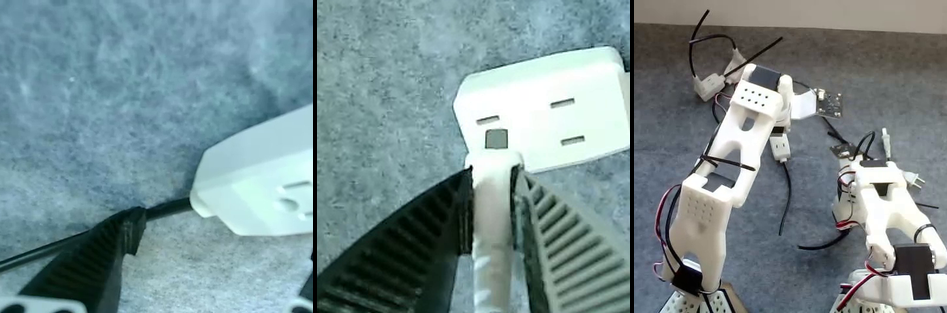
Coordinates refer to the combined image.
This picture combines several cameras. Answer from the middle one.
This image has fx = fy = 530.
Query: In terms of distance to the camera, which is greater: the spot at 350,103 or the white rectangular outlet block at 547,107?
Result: The spot at 350,103, by depth.
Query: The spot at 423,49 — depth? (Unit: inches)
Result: It's 6.8 in away.
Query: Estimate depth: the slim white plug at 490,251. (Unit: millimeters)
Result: I'd estimate 133 mm.
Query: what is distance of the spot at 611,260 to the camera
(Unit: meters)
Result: I'd estimate 0.096 m.
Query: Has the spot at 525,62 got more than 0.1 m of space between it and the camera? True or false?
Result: True
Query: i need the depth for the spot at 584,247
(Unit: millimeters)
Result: I'd say 101 mm.
